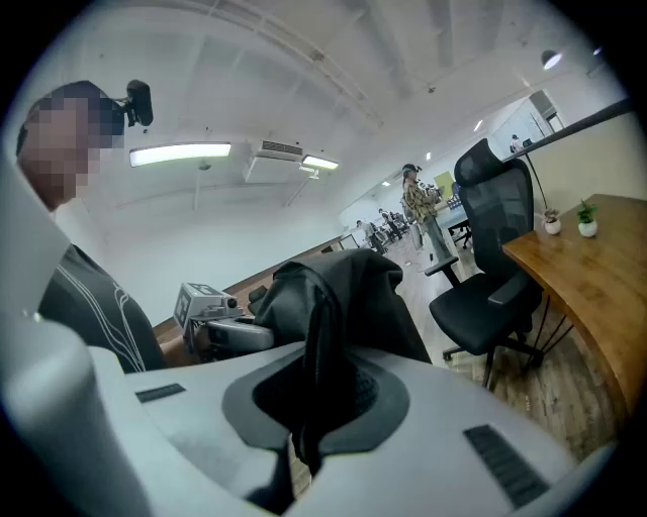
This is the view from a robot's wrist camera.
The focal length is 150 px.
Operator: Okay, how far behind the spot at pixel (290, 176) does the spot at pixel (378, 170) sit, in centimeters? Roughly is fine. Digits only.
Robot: 78
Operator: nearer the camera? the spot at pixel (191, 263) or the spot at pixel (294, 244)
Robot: spot at pixel (191, 263)
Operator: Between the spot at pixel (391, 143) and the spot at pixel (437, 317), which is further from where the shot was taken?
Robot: spot at pixel (391, 143)
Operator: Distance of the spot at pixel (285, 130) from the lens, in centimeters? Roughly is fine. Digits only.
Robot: 228
